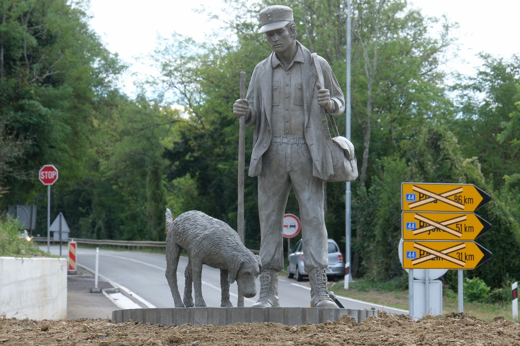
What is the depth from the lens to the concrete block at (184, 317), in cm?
1181.4
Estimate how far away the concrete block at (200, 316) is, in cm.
1172.9
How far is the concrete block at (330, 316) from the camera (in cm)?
1193.1
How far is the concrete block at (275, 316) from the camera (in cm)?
1182.2
